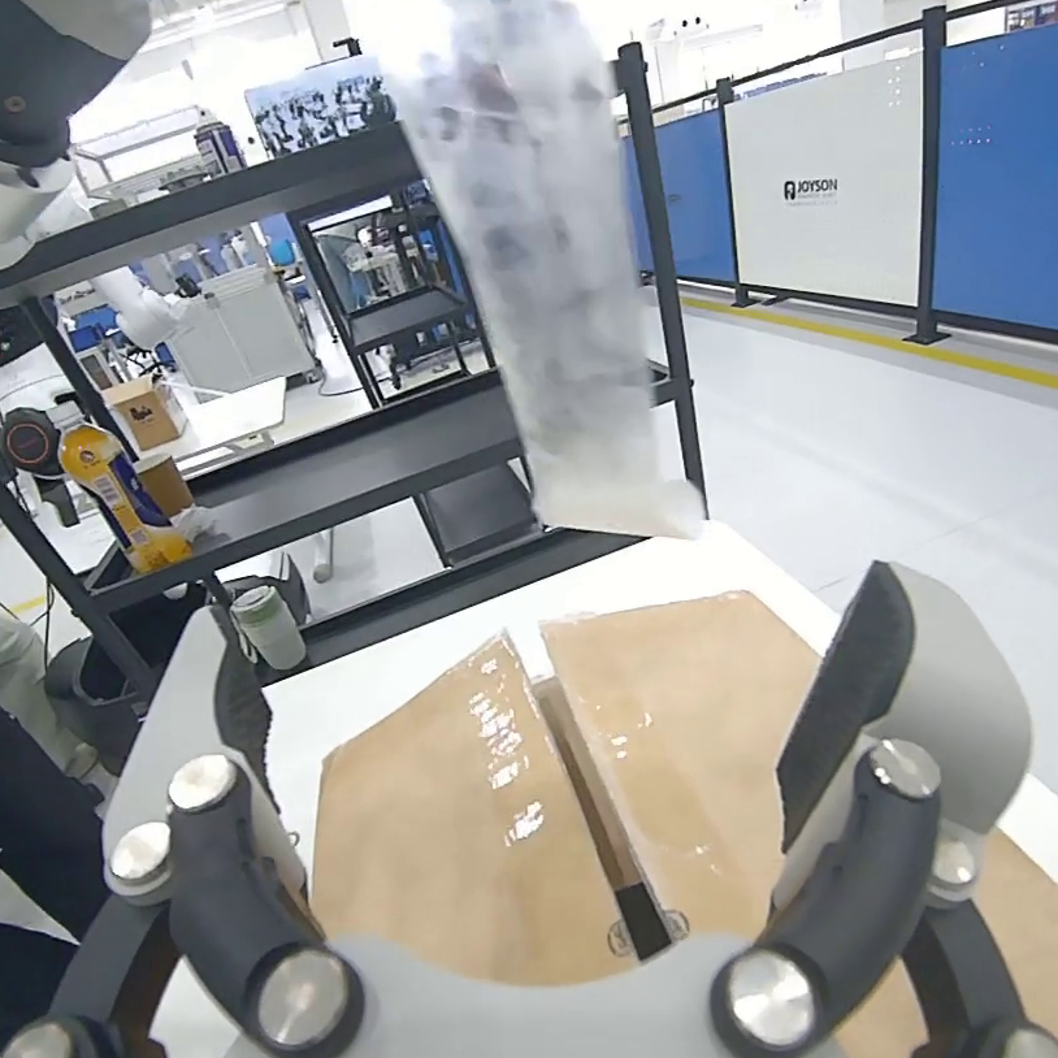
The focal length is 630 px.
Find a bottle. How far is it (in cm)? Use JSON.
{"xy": [92, 456], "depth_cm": 66.6}
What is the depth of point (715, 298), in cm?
382.3
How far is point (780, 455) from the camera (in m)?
1.997
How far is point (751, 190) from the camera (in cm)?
318.5
